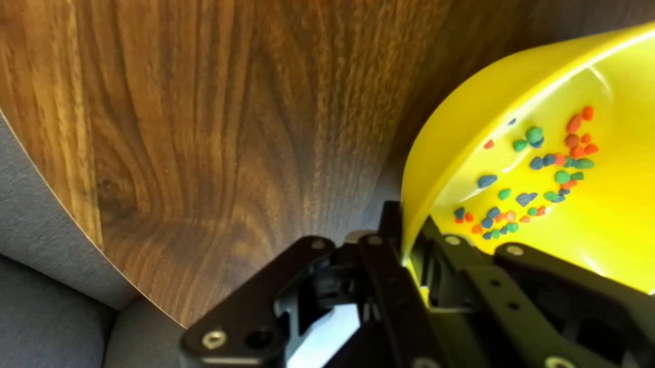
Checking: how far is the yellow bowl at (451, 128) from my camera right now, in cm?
Maybe 13.5 cm.
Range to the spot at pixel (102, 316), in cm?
It's roughly 109.0 cm from the lens.
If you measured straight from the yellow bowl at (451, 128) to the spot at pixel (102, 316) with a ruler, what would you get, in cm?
125.4 cm
